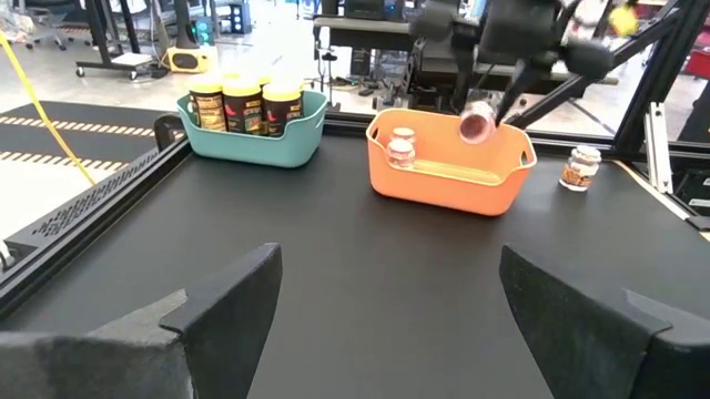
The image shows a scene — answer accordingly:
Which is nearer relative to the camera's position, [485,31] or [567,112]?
[485,31]

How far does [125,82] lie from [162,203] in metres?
3.90

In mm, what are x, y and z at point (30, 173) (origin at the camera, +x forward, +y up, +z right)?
(2037, 169, -1876)

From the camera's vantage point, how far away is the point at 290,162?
0.52m

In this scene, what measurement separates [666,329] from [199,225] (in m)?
0.42

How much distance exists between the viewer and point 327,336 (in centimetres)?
29.5

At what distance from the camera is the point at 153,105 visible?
302.0 cm

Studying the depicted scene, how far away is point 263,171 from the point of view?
1.707 ft

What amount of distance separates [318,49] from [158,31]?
3503 mm

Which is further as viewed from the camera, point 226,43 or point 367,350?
point 226,43

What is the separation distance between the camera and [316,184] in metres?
0.50

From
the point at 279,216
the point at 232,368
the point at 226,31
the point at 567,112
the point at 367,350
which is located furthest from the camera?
the point at 226,31

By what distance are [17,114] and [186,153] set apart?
10.657 ft

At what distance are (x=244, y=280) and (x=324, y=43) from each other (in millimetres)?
1046

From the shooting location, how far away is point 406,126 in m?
0.54

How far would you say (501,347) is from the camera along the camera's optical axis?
29.6cm

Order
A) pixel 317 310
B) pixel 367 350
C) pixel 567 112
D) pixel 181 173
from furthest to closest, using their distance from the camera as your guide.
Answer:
pixel 567 112 → pixel 181 173 → pixel 317 310 → pixel 367 350

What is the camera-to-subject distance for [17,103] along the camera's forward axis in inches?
113.38

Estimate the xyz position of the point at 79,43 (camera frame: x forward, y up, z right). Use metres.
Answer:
(4.586, 2.056, -3.596)

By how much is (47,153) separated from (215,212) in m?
2.56

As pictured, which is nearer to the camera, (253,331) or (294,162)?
(253,331)

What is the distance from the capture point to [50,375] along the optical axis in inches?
1.42

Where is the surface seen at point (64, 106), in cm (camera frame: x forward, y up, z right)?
(289.6, 78.3, -238.9)
